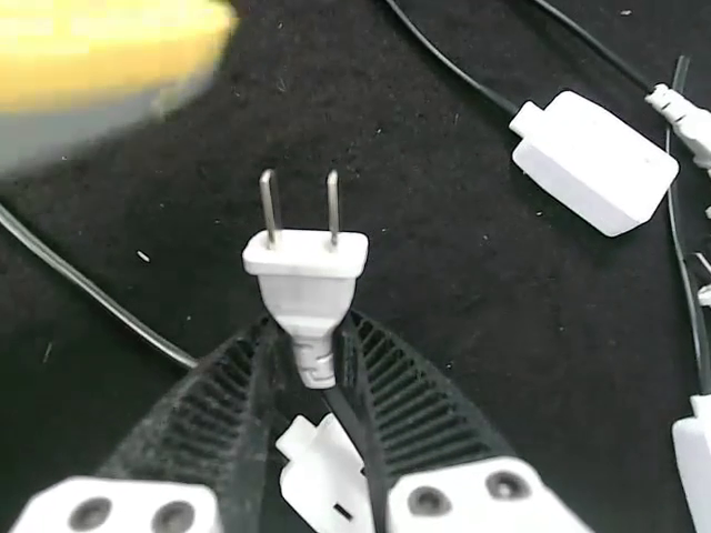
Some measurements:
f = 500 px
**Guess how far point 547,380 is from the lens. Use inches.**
7.0 inches

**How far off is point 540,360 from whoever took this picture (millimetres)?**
179 millimetres

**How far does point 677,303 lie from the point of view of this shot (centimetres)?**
19.0 centimetres

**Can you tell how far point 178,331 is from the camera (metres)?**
0.161 metres

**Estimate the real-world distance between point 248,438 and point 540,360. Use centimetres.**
12.2 centimetres

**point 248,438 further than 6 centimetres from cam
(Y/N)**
Y

